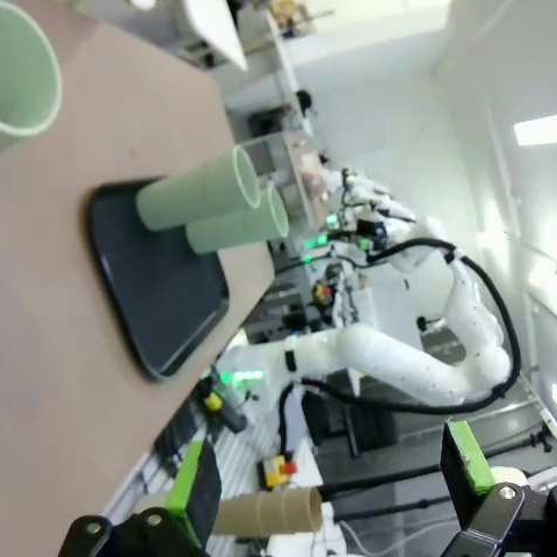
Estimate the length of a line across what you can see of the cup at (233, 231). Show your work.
Real span ≈ 16.9 cm
Edges: (194, 249), (284, 208)
Apparent span = sqrt((284 - 194)^2 + (249 - 208)^2) = 99 px
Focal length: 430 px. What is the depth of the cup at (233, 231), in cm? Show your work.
Distance = focal length * real span / apparent span = 430 * 16.9 / 99 = 73.4 cm
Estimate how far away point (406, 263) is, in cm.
114.5
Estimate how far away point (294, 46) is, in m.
3.549
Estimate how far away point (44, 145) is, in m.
0.391
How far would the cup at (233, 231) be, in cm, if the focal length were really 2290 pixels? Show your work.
Distance = focal length * real span / apparent span = 2290 * 16.9 / 99 = 390.9 cm
